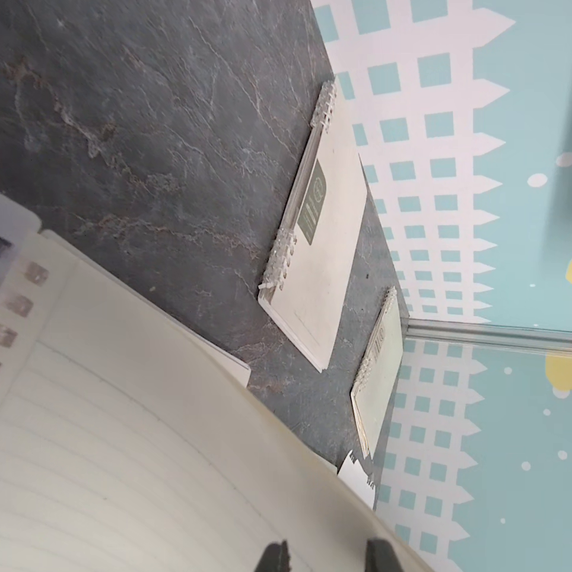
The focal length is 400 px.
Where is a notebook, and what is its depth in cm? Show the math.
Position in the image: (313, 247)
Opposite edges: (291, 340), (344, 99)
Size in the image = sqrt((344 - 291)**2 + (340 - 99)**2) = 247 px
True size ~ 22.0 cm
Depth = focal length * true size / size in the image = 400 * 22.0 / 247 = 35.6 cm
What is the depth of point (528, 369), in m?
0.79
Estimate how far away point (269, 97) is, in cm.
28.6
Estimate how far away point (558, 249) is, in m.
0.57
